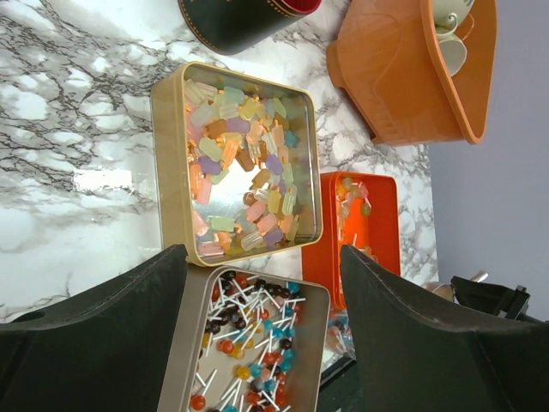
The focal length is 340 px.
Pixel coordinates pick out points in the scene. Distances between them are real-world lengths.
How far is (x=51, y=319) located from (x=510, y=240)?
93.0 cm

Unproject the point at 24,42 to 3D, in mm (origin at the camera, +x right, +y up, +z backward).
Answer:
(-189, 125, -249)

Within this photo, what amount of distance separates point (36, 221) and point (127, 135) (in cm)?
10.3

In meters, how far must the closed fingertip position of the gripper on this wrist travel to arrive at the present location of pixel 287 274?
0.307

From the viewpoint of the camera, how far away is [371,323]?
0.338 feet

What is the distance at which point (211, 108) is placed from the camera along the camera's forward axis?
13.69 inches

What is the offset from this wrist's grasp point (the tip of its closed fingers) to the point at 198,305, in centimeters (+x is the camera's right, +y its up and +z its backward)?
(-6.2, -6.5, -14.4)

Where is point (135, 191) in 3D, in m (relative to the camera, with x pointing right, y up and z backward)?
(-0.129, 0.017, -0.306)

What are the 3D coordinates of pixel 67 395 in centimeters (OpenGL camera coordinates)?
(-4.2, -3.7, -6.7)

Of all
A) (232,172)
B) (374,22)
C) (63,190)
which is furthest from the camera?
(374,22)

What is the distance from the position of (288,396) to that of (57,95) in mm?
404

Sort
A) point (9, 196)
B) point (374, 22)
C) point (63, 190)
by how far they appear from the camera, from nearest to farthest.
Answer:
point (9, 196), point (63, 190), point (374, 22)

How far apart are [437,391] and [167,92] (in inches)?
11.75

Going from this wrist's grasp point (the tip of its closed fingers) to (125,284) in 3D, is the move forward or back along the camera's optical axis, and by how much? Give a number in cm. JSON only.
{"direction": "back", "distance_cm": 5.2}

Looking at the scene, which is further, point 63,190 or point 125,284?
point 63,190

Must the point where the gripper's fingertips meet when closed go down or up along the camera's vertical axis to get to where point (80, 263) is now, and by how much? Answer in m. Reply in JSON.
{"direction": "down", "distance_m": 0.024}

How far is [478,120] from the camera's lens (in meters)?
0.572

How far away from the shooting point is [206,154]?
1.128 ft

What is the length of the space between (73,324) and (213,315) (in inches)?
11.71

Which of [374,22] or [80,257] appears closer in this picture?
[80,257]

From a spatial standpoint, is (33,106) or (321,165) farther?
(321,165)

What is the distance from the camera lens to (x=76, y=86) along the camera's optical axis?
10.76 inches

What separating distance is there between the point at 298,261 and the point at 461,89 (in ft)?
1.546

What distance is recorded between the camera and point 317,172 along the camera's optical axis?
1.340 feet

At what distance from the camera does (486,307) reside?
0.452 m

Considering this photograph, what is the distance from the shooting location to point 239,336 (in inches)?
14.36

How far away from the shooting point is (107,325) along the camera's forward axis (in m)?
0.081
